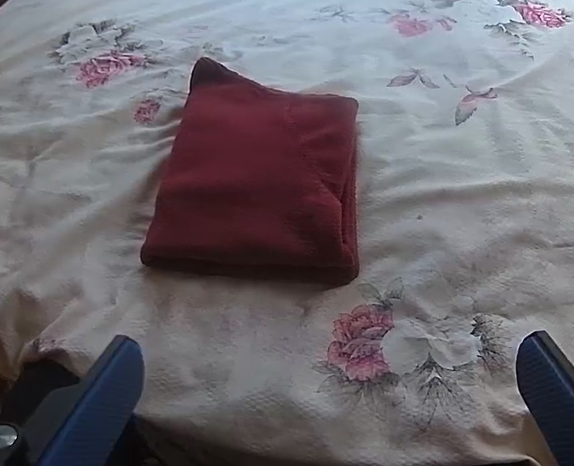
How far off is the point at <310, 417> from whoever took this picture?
Depth: 0.411m.

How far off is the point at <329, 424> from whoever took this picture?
Depth: 0.408m.

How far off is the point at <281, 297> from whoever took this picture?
Depth: 0.489m.

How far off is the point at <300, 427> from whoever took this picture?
Depth: 0.408m.

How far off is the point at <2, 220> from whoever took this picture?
Depth: 0.545m.

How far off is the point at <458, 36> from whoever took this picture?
Depth: 0.788m.

